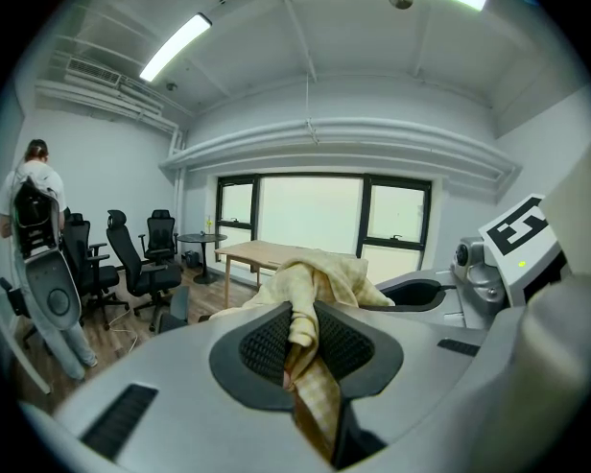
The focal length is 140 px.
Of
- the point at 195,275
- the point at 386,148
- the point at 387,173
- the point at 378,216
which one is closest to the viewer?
the point at 386,148

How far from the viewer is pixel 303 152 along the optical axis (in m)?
1.87

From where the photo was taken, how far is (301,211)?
2.33 m

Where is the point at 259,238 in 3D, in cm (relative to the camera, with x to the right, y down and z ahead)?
(-66.7, 3.6, 264.3)

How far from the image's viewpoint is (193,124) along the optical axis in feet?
7.93

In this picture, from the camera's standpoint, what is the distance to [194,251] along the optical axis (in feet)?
9.47

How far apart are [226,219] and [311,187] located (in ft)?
6.00

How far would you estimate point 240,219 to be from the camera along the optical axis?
2.72m

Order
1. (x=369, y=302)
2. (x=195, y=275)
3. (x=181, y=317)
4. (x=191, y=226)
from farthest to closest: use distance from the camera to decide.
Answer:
(x=191, y=226) → (x=195, y=275) → (x=181, y=317) → (x=369, y=302)

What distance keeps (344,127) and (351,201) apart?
43.35 inches

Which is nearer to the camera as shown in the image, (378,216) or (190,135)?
(378,216)

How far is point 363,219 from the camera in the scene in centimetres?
202.1

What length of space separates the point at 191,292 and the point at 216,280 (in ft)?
1.68

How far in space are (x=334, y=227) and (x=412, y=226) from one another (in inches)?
48.02

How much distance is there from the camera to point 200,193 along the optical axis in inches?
104.38

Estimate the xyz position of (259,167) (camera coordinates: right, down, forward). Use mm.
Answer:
(-589, -1121, 2186)

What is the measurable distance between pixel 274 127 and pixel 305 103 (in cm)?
87.2

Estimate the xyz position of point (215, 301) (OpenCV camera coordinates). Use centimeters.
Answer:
(-112.8, 91.9, 180.4)

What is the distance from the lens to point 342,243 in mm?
2187

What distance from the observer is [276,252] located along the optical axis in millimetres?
1669

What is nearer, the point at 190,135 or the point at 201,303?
the point at 201,303

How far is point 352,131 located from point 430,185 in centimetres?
150.5

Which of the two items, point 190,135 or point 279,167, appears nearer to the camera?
point 279,167
